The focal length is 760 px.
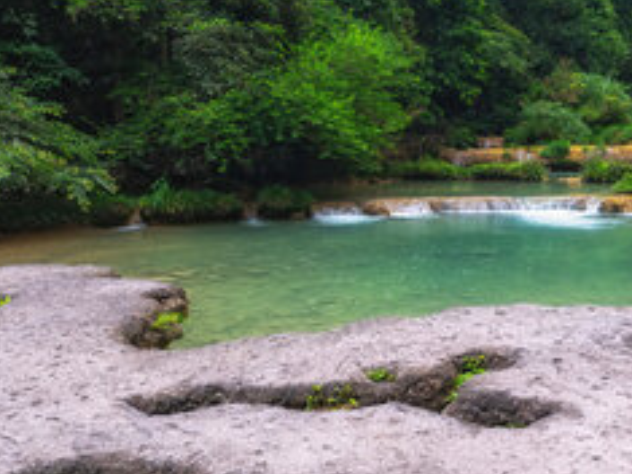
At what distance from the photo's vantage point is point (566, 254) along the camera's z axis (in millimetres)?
11261

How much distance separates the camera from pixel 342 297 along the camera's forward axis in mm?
8581

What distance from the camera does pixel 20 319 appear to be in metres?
5.36

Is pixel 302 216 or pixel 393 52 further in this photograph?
pixel 393 52

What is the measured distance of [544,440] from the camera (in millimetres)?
2772

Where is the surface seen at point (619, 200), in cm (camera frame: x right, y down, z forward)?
(655, -80, 1556)

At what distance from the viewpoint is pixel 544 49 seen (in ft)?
102

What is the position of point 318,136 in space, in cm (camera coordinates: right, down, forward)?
(18, -203, 1603)

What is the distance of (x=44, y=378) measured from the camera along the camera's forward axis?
402 centimetres

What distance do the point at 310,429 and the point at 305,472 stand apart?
42 cm

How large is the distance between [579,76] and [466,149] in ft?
24.2

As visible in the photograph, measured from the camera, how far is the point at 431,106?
26.6 metres

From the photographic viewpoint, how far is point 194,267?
35.3 ft

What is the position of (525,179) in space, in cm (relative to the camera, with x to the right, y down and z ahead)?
(647, -178, 2273)

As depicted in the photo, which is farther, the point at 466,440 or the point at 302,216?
the point at 302,216

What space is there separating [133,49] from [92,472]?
13.9 meters

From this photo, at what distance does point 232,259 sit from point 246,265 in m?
0.52

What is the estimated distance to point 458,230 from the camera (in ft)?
46.4

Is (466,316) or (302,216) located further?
(302,216)

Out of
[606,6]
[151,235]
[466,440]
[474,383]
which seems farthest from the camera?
[606,6]

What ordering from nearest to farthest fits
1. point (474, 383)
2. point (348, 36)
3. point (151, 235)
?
point (474, 383)
point (151, 235)
point (348, 36)

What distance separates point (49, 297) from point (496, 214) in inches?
465

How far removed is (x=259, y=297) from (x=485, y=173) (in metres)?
15.8
